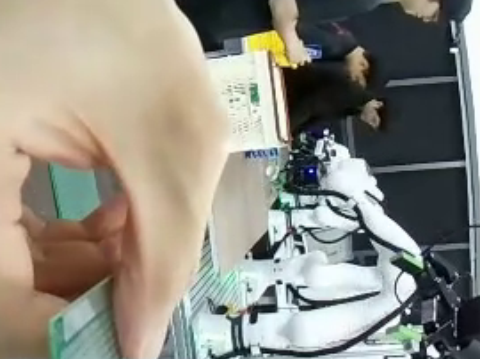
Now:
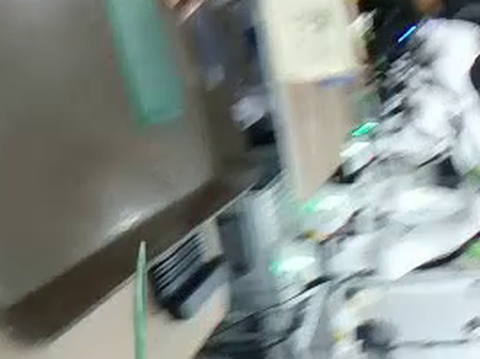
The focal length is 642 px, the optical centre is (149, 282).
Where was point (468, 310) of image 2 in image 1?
out of view
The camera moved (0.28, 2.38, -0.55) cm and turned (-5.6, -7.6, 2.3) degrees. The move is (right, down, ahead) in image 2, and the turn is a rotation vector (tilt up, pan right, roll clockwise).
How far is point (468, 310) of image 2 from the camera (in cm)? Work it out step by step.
In image 1: out of view, so can't triangulate
Depth by eye ~ 411.2 cm
